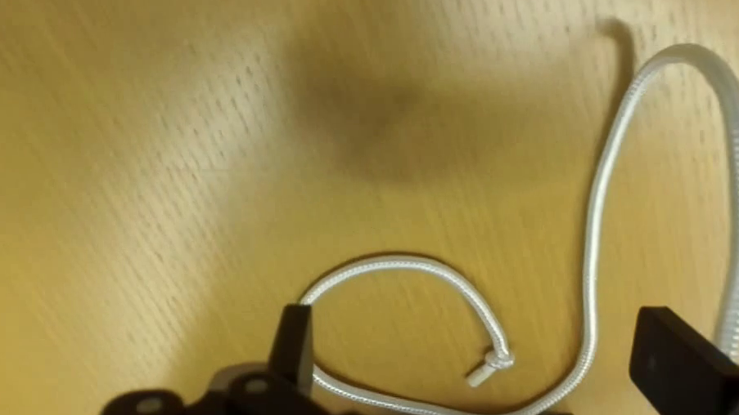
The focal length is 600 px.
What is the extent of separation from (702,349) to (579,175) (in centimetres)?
12.7

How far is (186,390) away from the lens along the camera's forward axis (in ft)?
0.953

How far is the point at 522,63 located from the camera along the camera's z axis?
0.751 feet

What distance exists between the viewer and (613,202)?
0.833 ft

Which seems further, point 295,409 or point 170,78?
point 170,78

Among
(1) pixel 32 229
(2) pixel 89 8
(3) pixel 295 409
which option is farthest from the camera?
(1) pixel 32 229

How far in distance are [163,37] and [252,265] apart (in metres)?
0.100

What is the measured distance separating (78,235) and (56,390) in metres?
0.089

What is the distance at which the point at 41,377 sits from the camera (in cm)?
28.4

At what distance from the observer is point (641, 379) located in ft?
0.508

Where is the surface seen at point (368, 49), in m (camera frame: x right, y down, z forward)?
(0.000, -0.058, 0.226)

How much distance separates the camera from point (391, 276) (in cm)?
26.7

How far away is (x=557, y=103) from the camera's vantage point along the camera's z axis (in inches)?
9.28

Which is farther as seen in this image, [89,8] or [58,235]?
[58,235]

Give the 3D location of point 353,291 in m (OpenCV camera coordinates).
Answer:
(-0.007, 0.038, 0.270)

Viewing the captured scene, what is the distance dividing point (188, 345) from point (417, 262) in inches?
4.56

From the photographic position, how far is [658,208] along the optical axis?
25.6 cm
